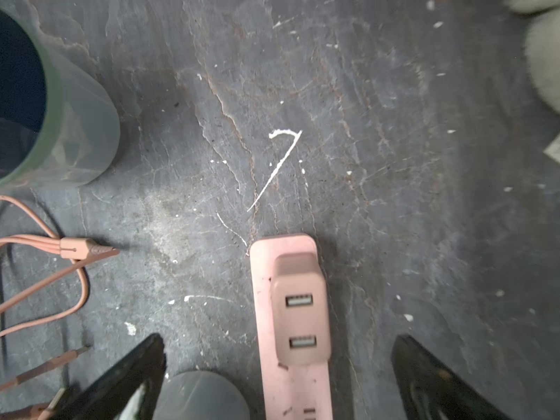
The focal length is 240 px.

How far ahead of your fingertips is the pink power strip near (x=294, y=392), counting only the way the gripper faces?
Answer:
2.4 centimetres
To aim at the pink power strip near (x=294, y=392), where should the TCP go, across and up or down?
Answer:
0.6 centimetres to the right and 7.8 centimetres down
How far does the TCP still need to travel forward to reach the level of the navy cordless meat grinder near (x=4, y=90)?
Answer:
5.3 centimetres
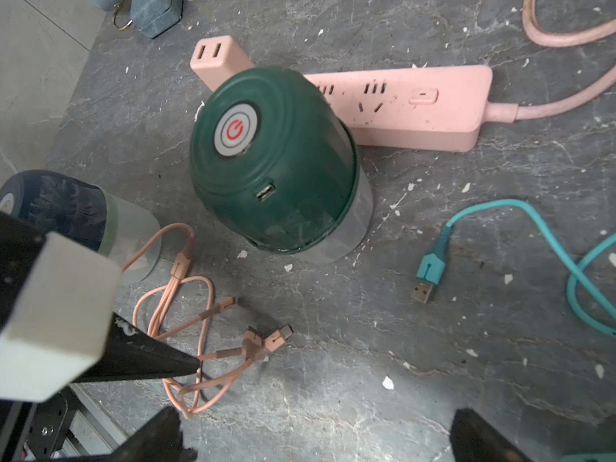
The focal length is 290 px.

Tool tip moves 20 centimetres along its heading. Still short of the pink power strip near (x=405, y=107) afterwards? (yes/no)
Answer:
No
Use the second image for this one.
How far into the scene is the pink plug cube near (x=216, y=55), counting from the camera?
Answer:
22.6 centimetres
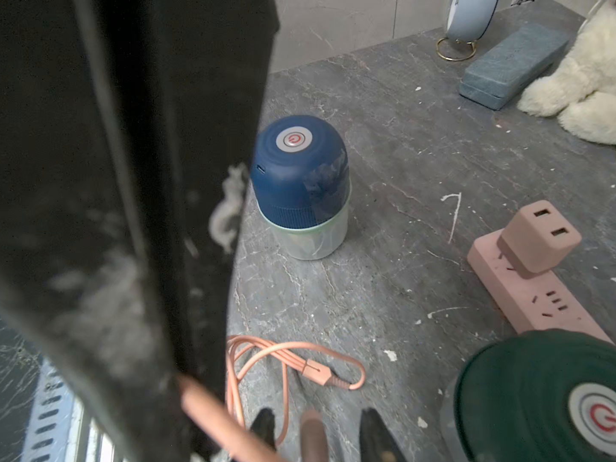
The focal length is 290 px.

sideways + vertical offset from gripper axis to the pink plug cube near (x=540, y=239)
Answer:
15.9 centimetres to the right and 0.5 centimetres up
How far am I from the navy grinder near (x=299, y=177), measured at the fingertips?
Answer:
16.0 centimetres
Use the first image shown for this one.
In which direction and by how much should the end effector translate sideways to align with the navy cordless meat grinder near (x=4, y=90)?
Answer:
12.6 centimetres to the left
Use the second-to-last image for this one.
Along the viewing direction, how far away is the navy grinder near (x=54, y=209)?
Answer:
22.8 centimetres
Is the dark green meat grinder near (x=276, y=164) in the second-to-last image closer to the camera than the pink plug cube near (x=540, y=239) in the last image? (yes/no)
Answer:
Yes
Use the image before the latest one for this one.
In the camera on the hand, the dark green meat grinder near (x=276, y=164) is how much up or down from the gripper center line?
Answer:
6.6 centimetres up
